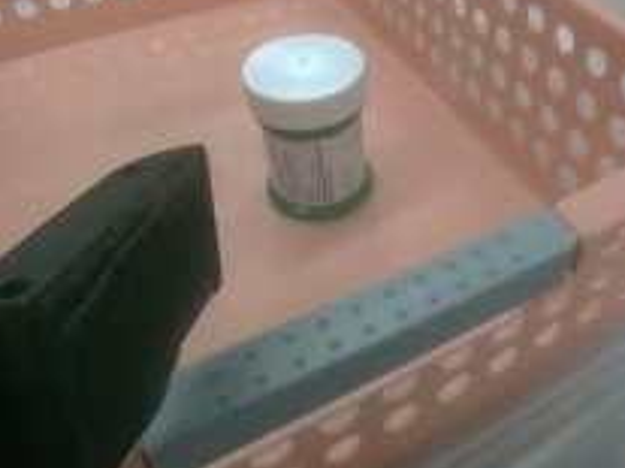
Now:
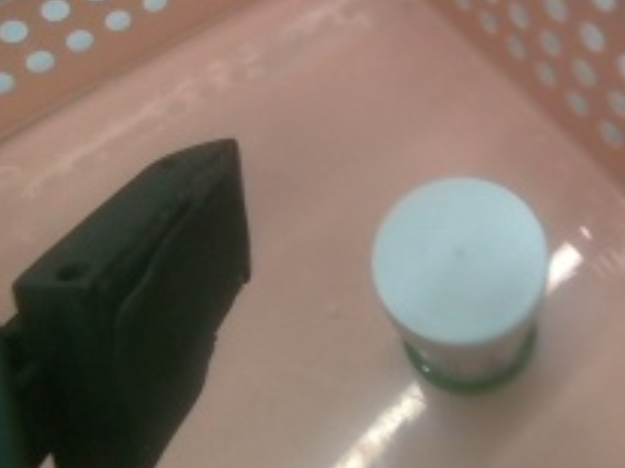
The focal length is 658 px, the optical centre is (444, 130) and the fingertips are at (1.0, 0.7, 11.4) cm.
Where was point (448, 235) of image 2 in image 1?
[298, 54]
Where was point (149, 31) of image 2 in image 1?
[144, 2]
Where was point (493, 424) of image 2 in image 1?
[320, 238]
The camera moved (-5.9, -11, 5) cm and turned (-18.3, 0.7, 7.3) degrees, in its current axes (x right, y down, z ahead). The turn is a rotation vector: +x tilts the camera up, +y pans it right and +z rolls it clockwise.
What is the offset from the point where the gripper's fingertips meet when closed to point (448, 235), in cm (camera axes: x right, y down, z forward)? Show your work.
Match in image 1: (298, 54)
Lens distortion: small
Corrected for the turn = (298, 54) rotated by (18.3, -0.7, -7.3) degrees = (252, -153)
Parallax in y = -153 - 235 = -388 px
Pixels from centre = -153 - 130 = -283 px
Depth = (focal length * move down - pixels from centre * move ahead) / parallax = (658 * (-11) - (-283) * 5) / (-388) = (-7238 - (-1415)) / (-388) = -5823 / (-388) = 15.0 cm
Right of the camera = (x - centre x) * depth / focal length = (448 - 444) * 15.0 / 658 = 0.1 cm
Down from the camera = (y - centre y) * depth / focal length = (235 - 130) * 15.0 / 658 = 2.4 cm
Offset = (right, down, depth) - fingertips = (0.1, 2.4, 15.0) - (1.0, 0.7, 11.4) = (-0.9, 1.7, 3.6) cm
Between the fingers? no
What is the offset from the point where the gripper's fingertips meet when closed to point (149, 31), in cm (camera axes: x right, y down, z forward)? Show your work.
Match in image 1: (144, 2)
Lens distortion: small
Corrected for the turn = (144, 2) rotated by (18.3, -0.7, -7.3) degrees = (69, -193)
Parallax in y = -193 - 31 = -224 px
Pixels from centre = -193 - 130 = -323 px
Depth = (focal length * move down - pixels from centre * move ahead) / parallax = (658 * (-11) - (-323) * 5) / (-224) = (-7238 - (-1615)) / (-224) = -5623 / (-224) = 25.1 cm
Right of the camera = (x - centre x) * depth / focal length = (149 - 444) * 25.1 / 658 = -11.3 cm
Down from the camera = (y - centre y) * depth / focal length = (31 - 130) * 25.1 / 658 = -3.8 cm
Offset = (right, down, depth) - fingertips = (-11.3, -3.8, 25.1) - (1.0, 0.7, 11.4) = (-12.3, -4.5, 13.7) cm
Between the fingers? no
